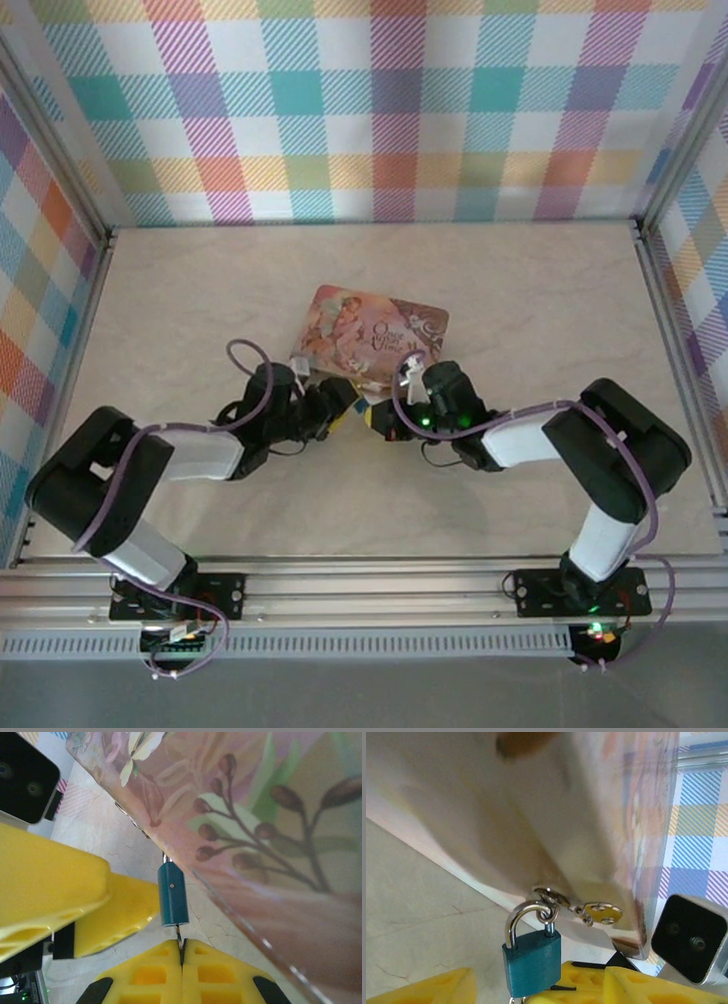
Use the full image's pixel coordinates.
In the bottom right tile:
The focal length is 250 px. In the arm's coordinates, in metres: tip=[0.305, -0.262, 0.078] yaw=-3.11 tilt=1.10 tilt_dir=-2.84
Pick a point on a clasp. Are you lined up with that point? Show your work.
Clasp: pixel (551, 894)
Going straight down, the gripper lands at: (514, 973)
Offset right in the image ≈ 0.009 m
Offset up in the image ≈ 0.031 m
Image right, in the arm's axes = (cos(yaw), sin(yaw)) = (cos(-3.11), sin(-3.11)) = (-1.000, -0.032)
Image up, in the arm's axes = (-sin(yaw), cos(yaw)) = (0.032, -1.000)
Move = offset right × image right + offset up × image up = 0.009 × (-1.000, -0.032) + 0.031 × (0.032, -1.000) = (-0.008, -0.031) m
Target = tip + move = (0.305, -0.262) + (-0.008, -0.031) = (0.297, -0.293) m
Length of the move = √((-0.008)² + (-0.031)²) = 0.032 m
Lined up (within 0.02 m)? 0.032 ≥ 0.02, so no
